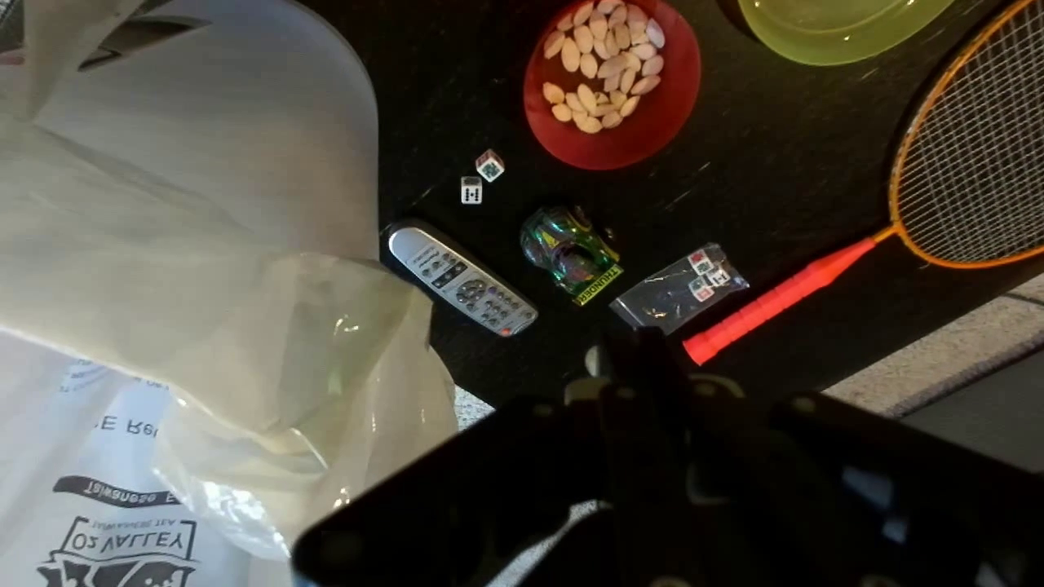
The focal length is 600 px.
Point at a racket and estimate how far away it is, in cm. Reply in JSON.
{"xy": [775, 302], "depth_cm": 59.4}
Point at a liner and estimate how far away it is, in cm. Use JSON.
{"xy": [244, 326], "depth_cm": 15.8}
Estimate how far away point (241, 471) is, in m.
0.158
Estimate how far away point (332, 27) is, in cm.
39.4
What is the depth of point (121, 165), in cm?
16.7
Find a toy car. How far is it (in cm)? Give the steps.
Pixel: (568, 248)
Edges: (535, 212), (601, 290)
Size in pixels = √((601 − 535)² + (290 − 212)²) = 102 px
True size ≈ 8.7 cm
Depth = focal length × true size ÷ size in pixels = 600 × 8.7 ÷ 102 = 51.2 cm
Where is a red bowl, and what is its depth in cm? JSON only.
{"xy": [612, 154], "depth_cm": 44.8}
